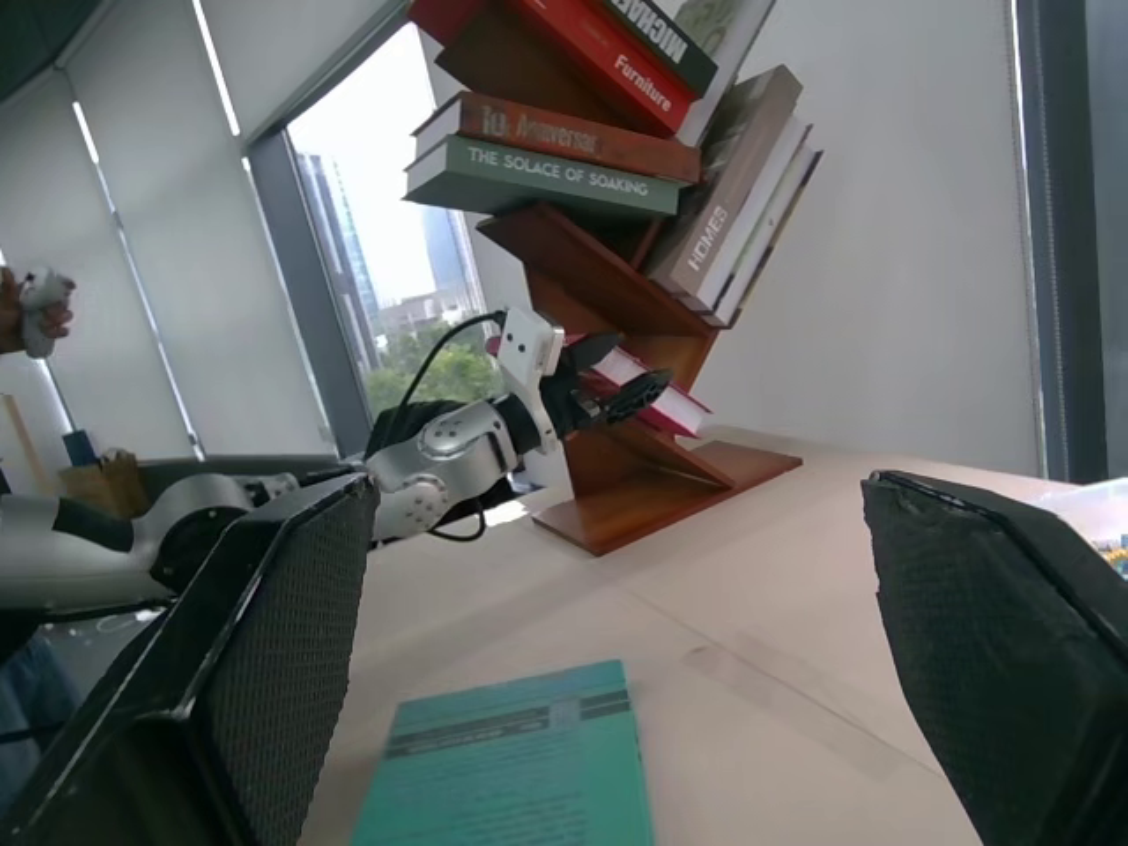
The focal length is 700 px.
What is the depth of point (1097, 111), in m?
0.735
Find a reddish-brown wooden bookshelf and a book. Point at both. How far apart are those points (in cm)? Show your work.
Reddish-brown wooden bookshelf: at (577, 289), depth ≈ 79.5 cm
Book: at (471, 115), depth ≈ 55.6 cm
Gap across the image ≈ 13.2 cm
Depth gap = 79.5 - 55.6 = 23.9 cm
Distance = √(gap across the image² + depth gap²) = √(13.2² + 23.9²) = 27.3 cm
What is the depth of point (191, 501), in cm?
42.7
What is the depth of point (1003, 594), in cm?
6.9
